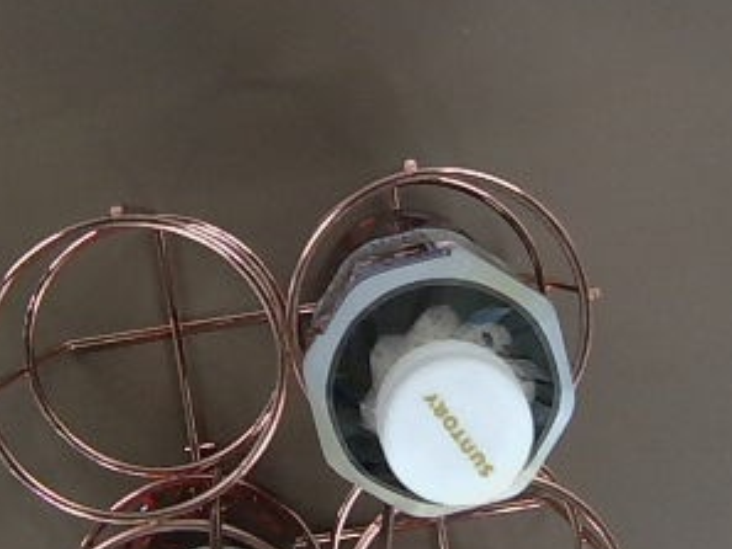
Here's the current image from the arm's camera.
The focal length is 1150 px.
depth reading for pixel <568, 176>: 44.0 centimetres
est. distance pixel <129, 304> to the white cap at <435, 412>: 22.6 centimetres
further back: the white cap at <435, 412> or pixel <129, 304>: pixel <129, 304>
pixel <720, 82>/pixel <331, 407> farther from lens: pixel <720, 82>
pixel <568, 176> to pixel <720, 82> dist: 6.9 centimetres
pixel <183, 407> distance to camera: 43.6 centimetres
